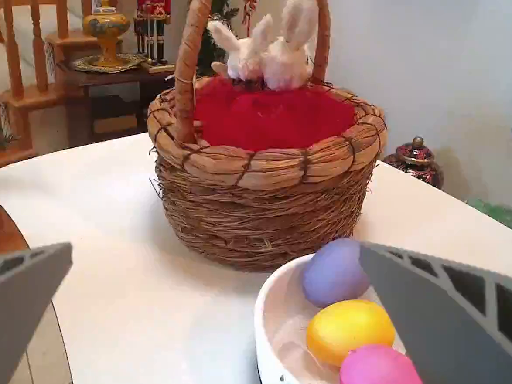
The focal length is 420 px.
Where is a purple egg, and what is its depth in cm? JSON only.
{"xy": [334, 278], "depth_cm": 27.2}
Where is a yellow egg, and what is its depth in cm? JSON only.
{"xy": [346, 326], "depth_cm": 25.0}
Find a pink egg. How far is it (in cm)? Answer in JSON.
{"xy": [380, 383], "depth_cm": 20.8}
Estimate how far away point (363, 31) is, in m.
1.561
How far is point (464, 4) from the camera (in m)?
1.348
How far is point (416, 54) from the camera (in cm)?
149.0
